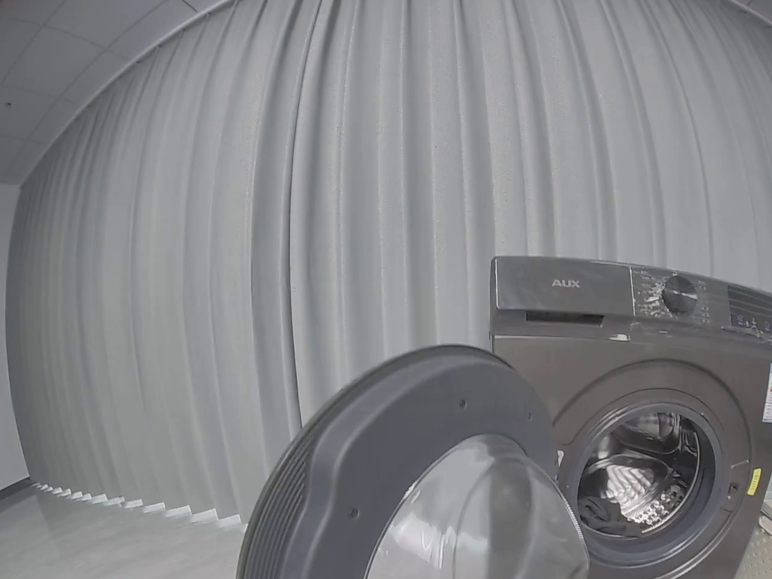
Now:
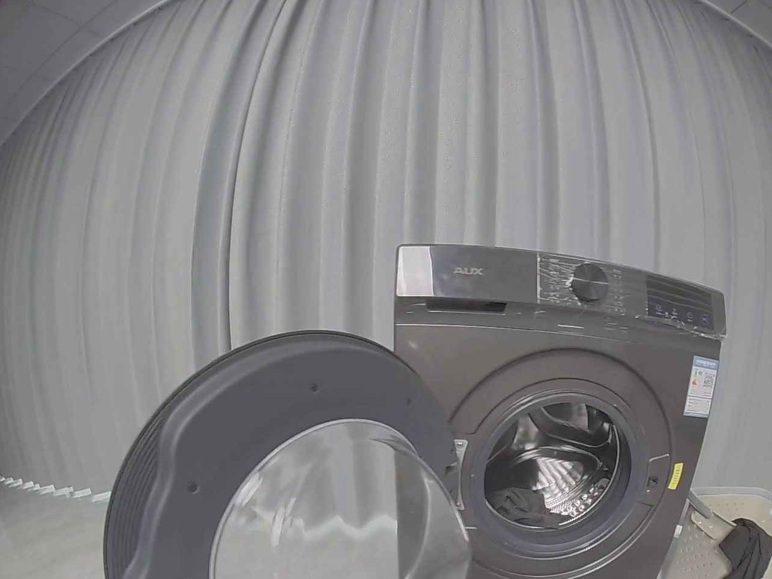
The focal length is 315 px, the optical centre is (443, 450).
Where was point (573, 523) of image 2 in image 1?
[655, 531]
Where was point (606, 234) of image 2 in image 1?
[662, 240]
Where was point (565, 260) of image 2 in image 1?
[654, 273]
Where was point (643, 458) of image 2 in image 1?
[726, 465]
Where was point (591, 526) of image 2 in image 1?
[674, 533]
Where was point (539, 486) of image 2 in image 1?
[608, 495]
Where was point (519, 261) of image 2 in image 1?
[612, 274]
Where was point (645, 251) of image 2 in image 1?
[701, 257]
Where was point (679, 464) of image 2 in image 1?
[757, 470]
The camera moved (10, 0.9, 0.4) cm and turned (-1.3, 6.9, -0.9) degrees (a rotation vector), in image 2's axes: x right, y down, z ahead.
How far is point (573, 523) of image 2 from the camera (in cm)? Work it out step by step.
Match in image 1: (655, 531)
Lens distortion: too large to triangulate
Depth: about 64.9 cm
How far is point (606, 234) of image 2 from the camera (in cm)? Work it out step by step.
Match in image 1: (662, 240)
Lens distortion: too large to triangulate
Depth: about 86.8 cm
